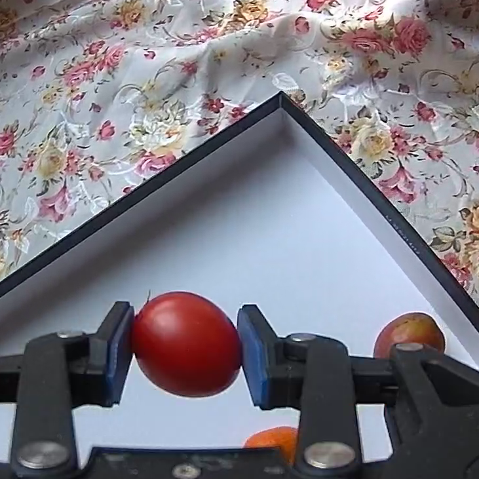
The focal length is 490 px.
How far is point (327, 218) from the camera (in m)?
0.274
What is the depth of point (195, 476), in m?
0.054
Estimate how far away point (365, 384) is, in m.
0.085
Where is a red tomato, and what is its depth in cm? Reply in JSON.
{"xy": [186, 343], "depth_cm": 11.7}
